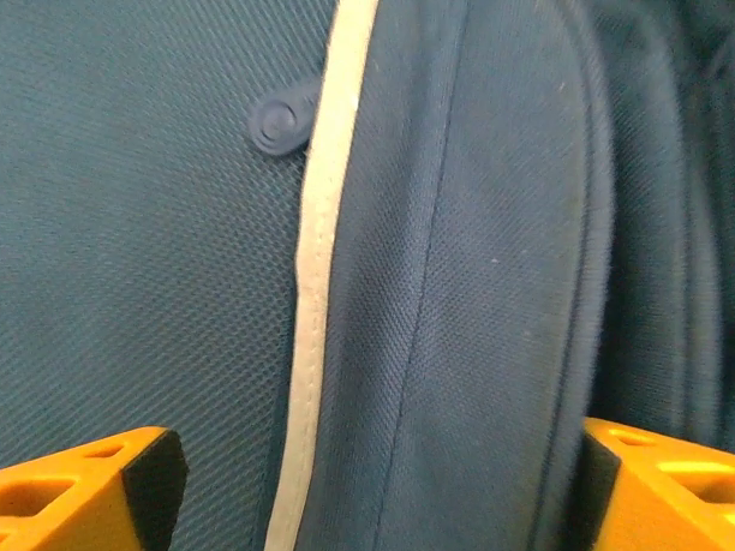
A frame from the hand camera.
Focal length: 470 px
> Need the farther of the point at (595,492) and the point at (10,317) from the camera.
I think the point at (10,317).
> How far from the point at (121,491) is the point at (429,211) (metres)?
About 0.07 m apart.
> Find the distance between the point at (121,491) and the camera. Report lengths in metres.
Somewhere near 0.07 m.
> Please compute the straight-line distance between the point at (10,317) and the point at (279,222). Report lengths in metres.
About 0.09 m apart.
